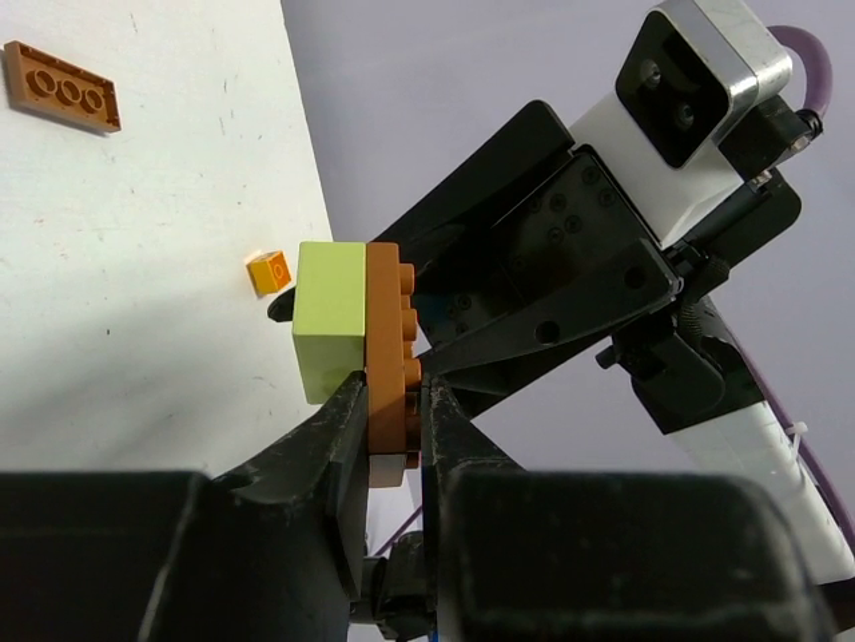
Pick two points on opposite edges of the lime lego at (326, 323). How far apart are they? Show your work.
Real span ≈ 1.9 cm
Opposite edges: (293, 323), (365, 323)
Apparent span = 365 − 293 = 72 px
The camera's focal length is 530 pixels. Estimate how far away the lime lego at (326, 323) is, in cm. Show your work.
Depth = focal length × real span / apparent span = 530 × 1.9 / 72 = 14.0 cm
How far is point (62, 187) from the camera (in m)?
0.308
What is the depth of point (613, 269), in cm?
17.4
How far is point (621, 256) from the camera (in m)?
0.173
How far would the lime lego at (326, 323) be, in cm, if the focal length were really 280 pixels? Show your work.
Depth = focal length × real span / apparent span = 280 × 1.9 / 72 = 7.4 cm
